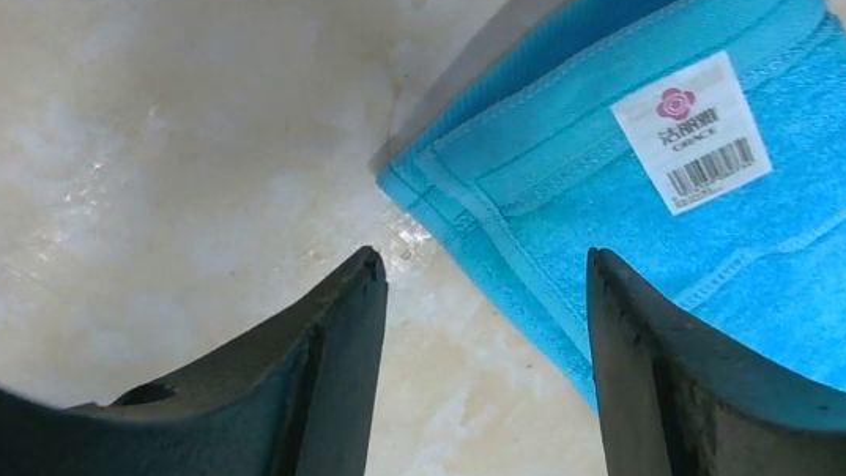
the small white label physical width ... 3.0 centimeters.
